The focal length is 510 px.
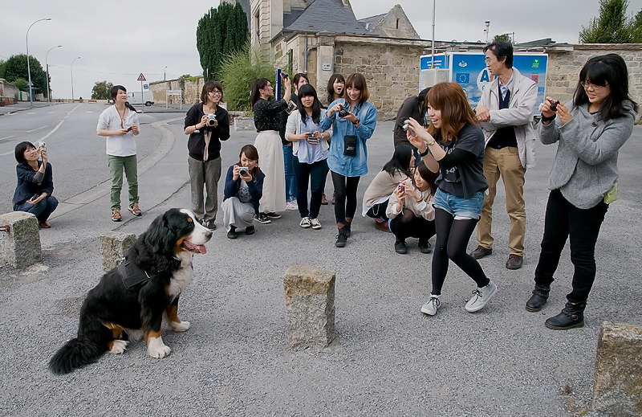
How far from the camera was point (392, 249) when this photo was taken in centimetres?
592

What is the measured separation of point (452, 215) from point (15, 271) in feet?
14.2

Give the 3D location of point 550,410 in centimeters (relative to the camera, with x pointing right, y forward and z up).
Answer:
(132, 292, -116)

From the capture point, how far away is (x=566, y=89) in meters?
23.8

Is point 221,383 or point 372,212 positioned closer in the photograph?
point 221,383

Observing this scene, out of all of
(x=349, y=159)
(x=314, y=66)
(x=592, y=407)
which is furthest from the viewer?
(x=314, y=66)

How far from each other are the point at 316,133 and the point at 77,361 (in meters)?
4.11

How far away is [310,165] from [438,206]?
2.94 m

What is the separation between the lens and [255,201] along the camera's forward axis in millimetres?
6441

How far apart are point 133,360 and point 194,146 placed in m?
3.67

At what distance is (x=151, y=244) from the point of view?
346 cm

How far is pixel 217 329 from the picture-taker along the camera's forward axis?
13.0 ft

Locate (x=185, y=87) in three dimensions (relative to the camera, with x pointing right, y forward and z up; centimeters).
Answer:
(-1509, 5666, 1343)

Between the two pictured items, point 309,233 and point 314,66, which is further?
point 314,66

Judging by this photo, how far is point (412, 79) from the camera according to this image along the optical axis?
80.6ft

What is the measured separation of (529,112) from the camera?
15.8ft

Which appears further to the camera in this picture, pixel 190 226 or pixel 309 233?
pixel 309 233

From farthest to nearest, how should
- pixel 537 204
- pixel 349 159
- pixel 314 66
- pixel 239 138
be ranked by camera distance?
pixel 314 66 → pixel 239 138 → pixel 537 204 → pixel 349 159

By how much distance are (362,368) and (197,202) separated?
4.07 m

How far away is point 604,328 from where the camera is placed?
278 cm

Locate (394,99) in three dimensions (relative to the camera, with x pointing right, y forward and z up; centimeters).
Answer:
(357, 2466, 530)

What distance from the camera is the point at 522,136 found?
16.3 feet

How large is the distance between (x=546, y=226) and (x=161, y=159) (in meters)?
10.6
